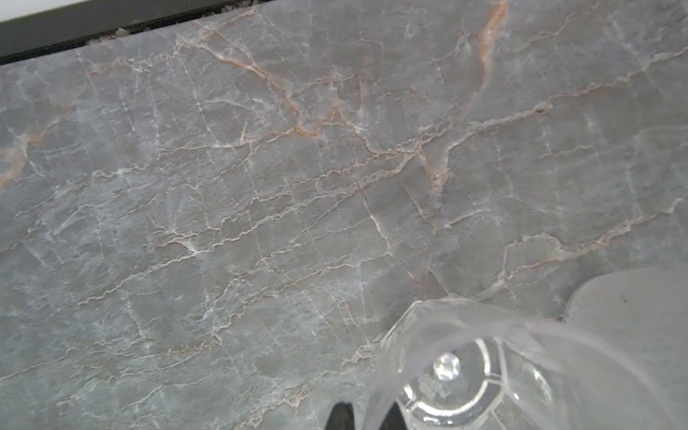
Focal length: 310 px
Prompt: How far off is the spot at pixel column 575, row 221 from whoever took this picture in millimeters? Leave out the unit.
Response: 156

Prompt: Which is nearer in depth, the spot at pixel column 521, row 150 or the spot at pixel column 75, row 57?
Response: spot at pixel column 521, row 150

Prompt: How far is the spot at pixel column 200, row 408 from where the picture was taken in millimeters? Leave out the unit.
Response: 167

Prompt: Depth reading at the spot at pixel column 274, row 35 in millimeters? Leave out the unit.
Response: 180

